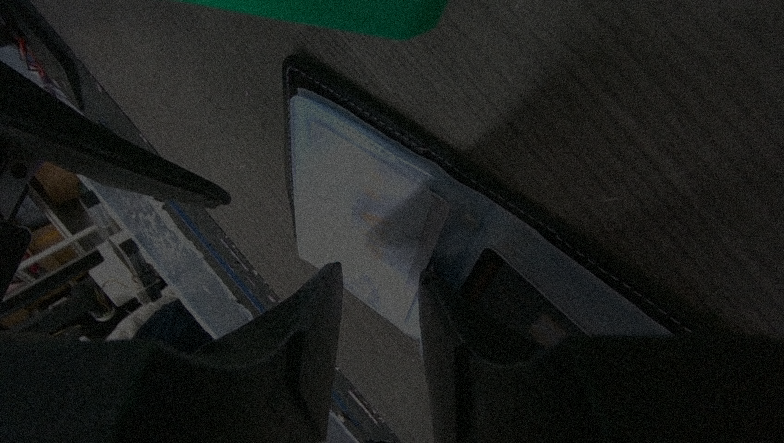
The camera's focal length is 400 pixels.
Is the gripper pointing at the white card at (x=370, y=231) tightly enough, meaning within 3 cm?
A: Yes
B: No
A: Yes
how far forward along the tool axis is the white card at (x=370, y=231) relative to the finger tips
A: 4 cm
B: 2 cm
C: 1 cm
C: 1 cm
